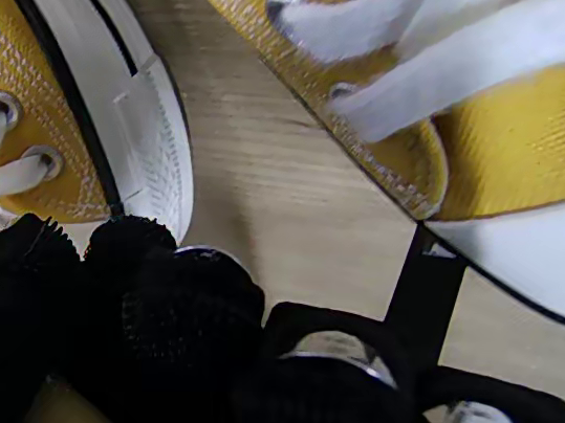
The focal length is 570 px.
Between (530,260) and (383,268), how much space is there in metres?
0.104

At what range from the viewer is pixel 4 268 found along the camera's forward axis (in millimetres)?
78

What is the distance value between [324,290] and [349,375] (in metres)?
0.165

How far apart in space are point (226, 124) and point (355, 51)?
0.102 m

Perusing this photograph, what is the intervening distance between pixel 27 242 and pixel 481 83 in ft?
0.223

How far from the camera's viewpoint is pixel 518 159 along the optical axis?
0.093 meters

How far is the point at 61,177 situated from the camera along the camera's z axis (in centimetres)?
14.1

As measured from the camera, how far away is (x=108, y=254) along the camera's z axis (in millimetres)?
95

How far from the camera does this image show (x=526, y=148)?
91 mm

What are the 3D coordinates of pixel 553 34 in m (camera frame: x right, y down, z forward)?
(0.029, -0.019, 0.075)

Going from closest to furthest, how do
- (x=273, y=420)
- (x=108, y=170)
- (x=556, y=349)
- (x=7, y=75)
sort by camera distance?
(x=273, y=420), (x=7, y=75), (x=108, y=170), (x=556, y=349)

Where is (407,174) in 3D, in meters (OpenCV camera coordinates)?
(0.018, -0.006, 0.099)

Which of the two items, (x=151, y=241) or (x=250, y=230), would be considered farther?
(x=250, y=230)

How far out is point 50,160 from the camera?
0.137m

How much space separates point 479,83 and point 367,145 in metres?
0.018

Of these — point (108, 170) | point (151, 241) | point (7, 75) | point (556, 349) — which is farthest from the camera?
point (556, 349)

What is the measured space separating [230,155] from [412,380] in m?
0.123

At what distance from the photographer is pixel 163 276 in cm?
8.5

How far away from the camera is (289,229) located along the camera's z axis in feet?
0.698

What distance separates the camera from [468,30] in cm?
7.8

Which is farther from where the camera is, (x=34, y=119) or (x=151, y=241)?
(x=34, y=119)

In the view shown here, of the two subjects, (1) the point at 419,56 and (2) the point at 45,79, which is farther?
(2) the point at 45,79

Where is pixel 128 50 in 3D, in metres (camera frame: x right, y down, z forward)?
(-0.038, -0.041, 0.143)
